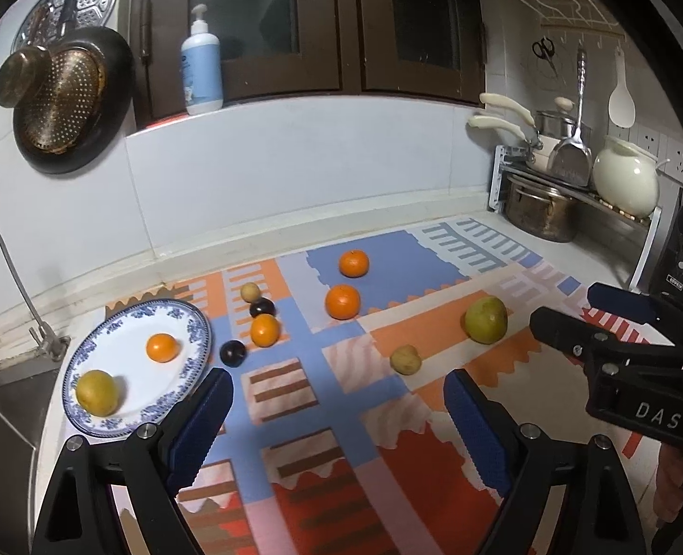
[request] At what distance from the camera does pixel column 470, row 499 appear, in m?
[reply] 0.147
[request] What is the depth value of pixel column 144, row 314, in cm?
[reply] 33.2
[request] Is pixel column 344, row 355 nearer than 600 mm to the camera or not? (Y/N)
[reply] Y.
